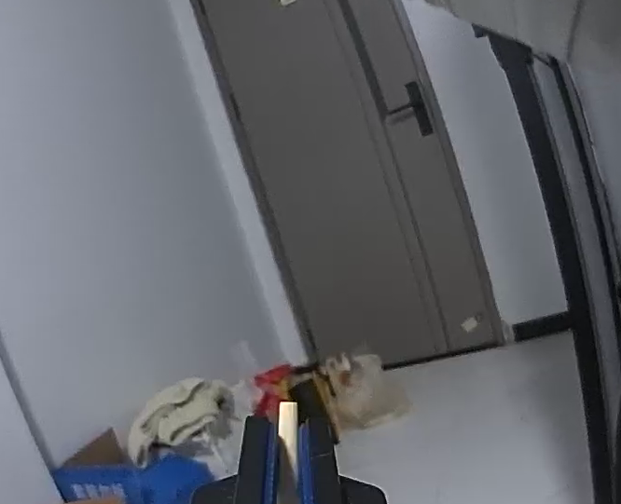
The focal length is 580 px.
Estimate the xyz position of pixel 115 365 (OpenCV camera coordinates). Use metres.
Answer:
(-0.532, 0.307, 1.485)

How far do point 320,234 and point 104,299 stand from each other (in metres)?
1.08

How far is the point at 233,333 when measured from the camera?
2128 millimetres

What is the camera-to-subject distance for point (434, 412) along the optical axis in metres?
1.80

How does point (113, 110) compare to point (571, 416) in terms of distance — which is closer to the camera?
point (571, 416)

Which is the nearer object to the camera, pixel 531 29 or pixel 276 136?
pixel 531 29

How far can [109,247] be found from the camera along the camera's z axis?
1.61 m

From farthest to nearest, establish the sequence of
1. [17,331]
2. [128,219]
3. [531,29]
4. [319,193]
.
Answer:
[319,193]
[128,219]
[17,331]
[531,29]

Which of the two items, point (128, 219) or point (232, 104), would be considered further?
point (232, 104)

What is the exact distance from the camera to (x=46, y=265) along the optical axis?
1.34 metres

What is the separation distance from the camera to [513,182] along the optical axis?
208.1cm

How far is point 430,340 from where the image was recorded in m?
2.33

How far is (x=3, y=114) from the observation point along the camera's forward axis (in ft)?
4.31

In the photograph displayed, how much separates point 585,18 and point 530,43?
0.03 meters

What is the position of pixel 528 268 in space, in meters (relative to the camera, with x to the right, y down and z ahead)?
(0.848, 0.058, 2.129)

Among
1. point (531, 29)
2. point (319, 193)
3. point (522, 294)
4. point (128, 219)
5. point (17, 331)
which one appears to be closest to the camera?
point (531, 29)

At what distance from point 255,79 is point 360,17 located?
517 millimetres

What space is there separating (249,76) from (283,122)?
253 mm

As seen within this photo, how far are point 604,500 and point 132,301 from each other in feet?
4.41

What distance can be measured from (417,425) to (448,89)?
4.044 ft

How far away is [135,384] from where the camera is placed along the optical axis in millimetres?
1541

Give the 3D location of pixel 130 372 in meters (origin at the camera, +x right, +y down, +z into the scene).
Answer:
(-0.504, 0.334, 1.529)

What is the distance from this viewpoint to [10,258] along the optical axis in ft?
4.07
